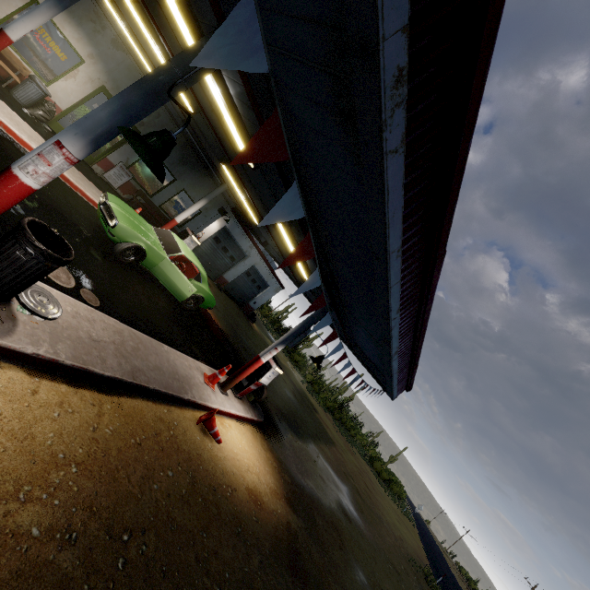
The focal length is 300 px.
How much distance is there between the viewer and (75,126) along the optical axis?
2881mm

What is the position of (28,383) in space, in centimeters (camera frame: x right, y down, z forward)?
(-307, 102, 340)

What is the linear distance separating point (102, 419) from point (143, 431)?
723mm

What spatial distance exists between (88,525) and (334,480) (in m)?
13.2

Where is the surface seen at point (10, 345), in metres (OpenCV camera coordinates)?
(-3.16, 0.56, 3.28)

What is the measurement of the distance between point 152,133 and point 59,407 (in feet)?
11.0

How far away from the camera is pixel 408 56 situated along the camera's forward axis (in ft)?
5.32

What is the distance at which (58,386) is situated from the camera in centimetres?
375

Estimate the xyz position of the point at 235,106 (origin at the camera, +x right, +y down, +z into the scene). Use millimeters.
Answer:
(-1027, -3258, 5098)

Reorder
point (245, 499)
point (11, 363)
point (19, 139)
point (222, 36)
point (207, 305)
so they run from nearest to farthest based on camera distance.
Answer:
1. point (222, 36)
2. point (11, 363)
3. point (245, 499)
4. point (19, 139)
5. point (207, 305)

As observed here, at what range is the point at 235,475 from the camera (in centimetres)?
599

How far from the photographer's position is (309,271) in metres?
9.52

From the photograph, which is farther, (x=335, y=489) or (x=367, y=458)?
(x=367, y=458)

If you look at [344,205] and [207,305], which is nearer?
[344,205]

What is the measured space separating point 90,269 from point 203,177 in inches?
412

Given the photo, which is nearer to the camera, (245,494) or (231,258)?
(245,494)

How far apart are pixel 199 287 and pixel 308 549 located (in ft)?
26.4

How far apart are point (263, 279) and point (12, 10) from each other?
1872 centimetres

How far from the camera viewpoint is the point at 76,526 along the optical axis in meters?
2.78

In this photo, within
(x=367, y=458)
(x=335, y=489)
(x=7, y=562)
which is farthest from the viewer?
(x=367, y=458)

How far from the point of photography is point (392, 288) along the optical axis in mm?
3584

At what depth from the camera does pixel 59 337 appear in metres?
4.00

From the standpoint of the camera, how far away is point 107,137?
3.02 metres
